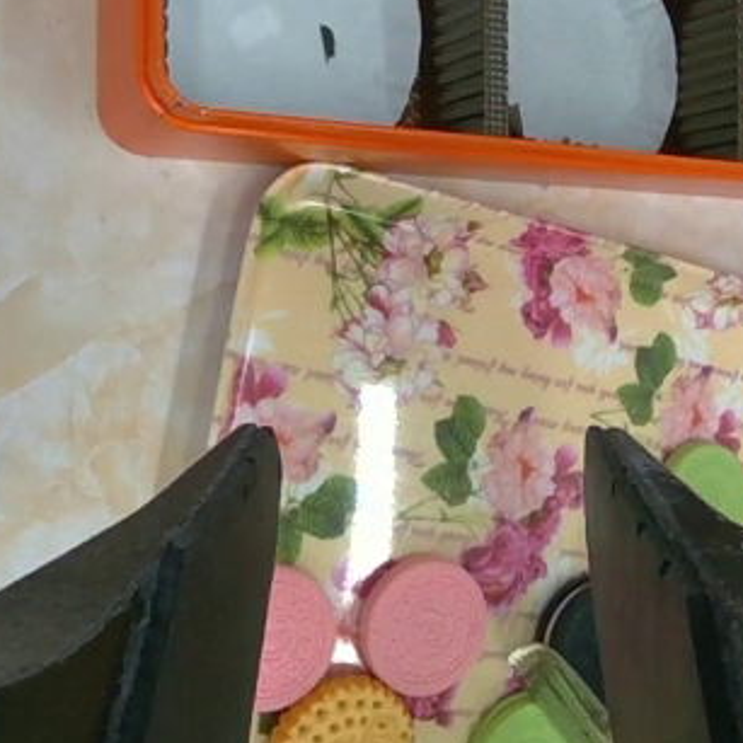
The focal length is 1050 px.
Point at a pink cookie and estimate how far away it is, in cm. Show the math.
Pixel: (422, 630)
Endpoints: (375, 675), (470, 579)
Size in pixels = √((470 - 375)² + (675 - 579)²) = 135 px
Real size ≈ 4.3 cm
Distance = focal length · real size / size in pixels = 1050 · 4.3 / 135 = 33.4 cm
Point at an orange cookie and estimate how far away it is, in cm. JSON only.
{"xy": [344, 732], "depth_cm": 32.3}
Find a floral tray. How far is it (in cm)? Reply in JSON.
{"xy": [458, 332], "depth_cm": 35.5}
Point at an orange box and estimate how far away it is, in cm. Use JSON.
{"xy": [158, 127], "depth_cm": 27.2}
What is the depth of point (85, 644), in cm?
7.1
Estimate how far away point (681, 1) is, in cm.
38.6
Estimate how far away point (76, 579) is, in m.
0.089
